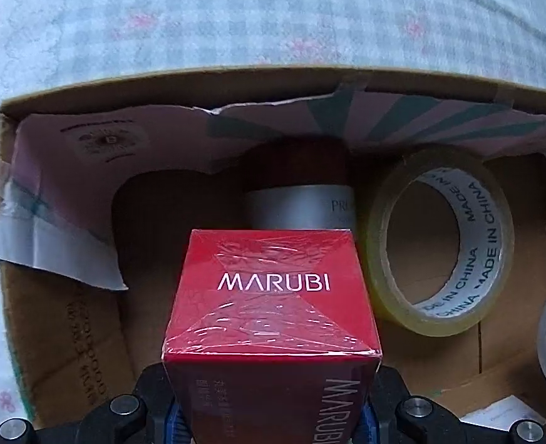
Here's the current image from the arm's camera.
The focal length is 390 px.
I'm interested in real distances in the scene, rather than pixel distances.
A straight line from the spot at pixel (448, 419) to the spot at pixel (263, 34) would be 201 millimeters long.
The direct distance between the spot at pixel (339, 326) and the spot at pixel (98, 258) works out to 110 millimeters.
Measured from the camera, the spot at pixel (364, 385) is 75 millimeters away.
